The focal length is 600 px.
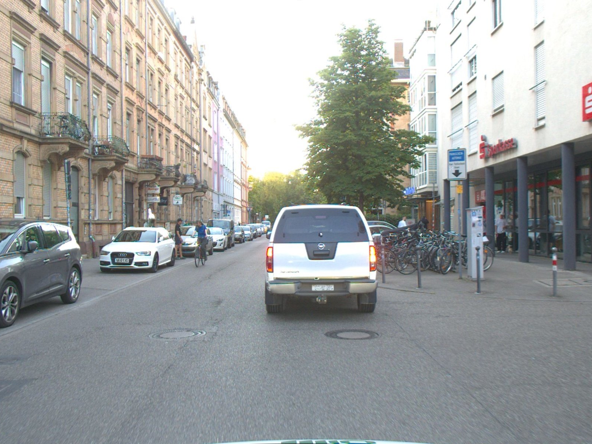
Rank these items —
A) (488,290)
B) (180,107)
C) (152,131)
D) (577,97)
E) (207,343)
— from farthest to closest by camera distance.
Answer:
(180,107) → (152,131) → (577,97) → (488,290) → (207,343)

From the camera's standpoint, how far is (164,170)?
139 ft

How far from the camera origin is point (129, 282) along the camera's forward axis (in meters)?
16.7

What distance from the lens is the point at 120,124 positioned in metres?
31.8

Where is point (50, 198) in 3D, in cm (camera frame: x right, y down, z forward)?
(-943, -85, 2300)

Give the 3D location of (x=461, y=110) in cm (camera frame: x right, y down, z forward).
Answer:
(707, -453, 2554)

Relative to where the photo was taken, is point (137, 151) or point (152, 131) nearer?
point (137, 151)

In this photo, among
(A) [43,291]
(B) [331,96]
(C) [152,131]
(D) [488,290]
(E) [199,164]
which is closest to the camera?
(A) [43,291]

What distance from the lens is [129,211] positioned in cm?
3409

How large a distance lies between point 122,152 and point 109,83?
4.14 meters

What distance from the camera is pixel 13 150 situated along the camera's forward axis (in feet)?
64.1

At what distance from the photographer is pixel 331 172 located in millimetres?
34658

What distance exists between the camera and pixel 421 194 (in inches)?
1929

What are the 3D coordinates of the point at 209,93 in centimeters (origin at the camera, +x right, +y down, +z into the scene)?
(-936, -1328, 6488)

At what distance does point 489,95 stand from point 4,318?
58.4 feet

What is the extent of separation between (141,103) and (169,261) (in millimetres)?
17451

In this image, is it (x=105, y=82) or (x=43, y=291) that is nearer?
(x=43, y=291)

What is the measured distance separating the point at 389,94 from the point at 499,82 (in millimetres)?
12747

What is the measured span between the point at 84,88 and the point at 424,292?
19363mm

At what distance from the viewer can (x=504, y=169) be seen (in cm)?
2330

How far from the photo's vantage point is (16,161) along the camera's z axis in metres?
19.8

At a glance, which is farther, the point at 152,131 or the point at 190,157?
the point at 190,157

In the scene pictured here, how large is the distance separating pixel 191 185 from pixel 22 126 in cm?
2860
